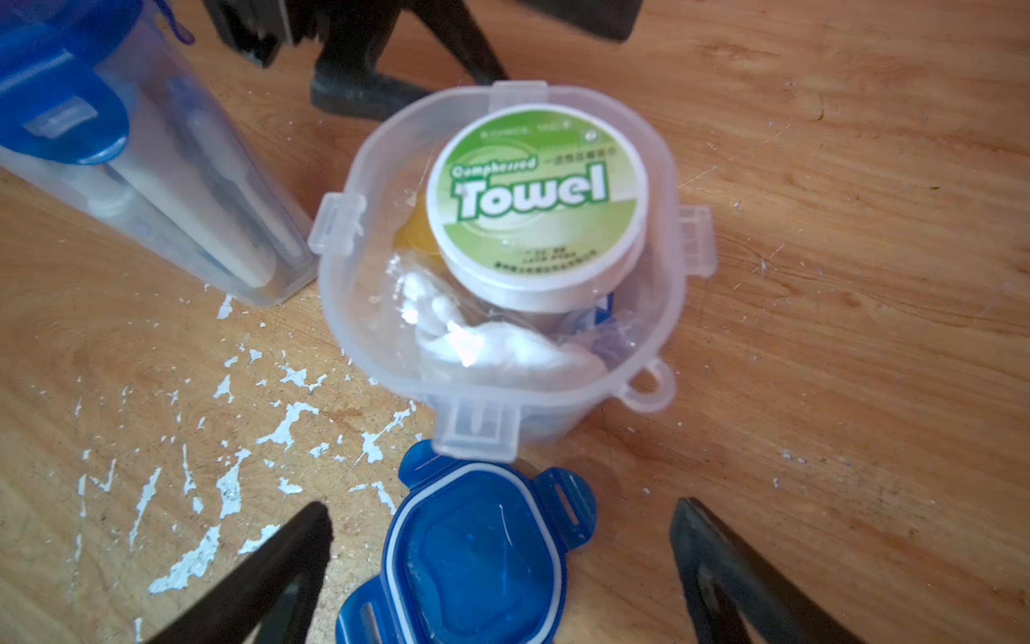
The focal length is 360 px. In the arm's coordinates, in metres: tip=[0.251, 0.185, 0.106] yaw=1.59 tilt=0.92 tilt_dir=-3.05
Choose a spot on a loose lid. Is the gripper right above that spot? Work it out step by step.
Loose lid: at (473, 562)
Where the gripper would land: (520, 512)
Gap right in the picture ~ -0.021 m
Gap up in the picture ~ -0.019 m
Picture right, in the arm's axes = (cos(yaw), sin(yaw)) = (cos(1.59), sin(1.59)) = (-0.019, 1.000)
Picture up, in the arm's axes = (-sin(yaw), cos(yaw)) = (-1.000, -0.019)
Move = gap right * picture right + gap up * picture up = -0.021 * (-0.019, 1.000) + (-0.019) * (-1.000, -0.019) = (0.019, -0.021) m
Goal = tip + move = (0.251, 0.185) + (0.019, -0.021) = (0.270, 0.164) m
Length of the move = sqrt(0.019**2 + (-0.021)**2) = 0.028 m
Lined up (within 0.02 m)? 0.028 >= 0.02, so no
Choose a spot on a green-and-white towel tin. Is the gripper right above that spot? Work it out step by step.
Green-and-white towel tin: at (538, 205)
Where the gripper would land: (520, 512)
Gap right in the picture ~ 0.010 m
Gap up in the picture ~ 0.068 m
Picture right, in the arm's axes = (cos(yaw), sin(yaw)) = (cos(1.59), sin(1.59)) = (-0.019, 1.000)
Picture up, in the arm's axes = (-sin(yaw), cos(yaw)) = (-1.000, -0.019)
Move = gap right * picture right + gap up * picture up = 0.010 * (-0.019, 1.000) + 0.068 * (-1.000, -0.019) = (-0.068, 0.009) m
Goal = tip + move = (0.251, 0.185) + (-0.068, 0.009) = (0.183, 0.194) m
Length of the move = sqrt((-0.068)**2 + 0.009**2) = 0.069 m
Lined up (within 0.02 m)? 0.069 >= 0.02, so no
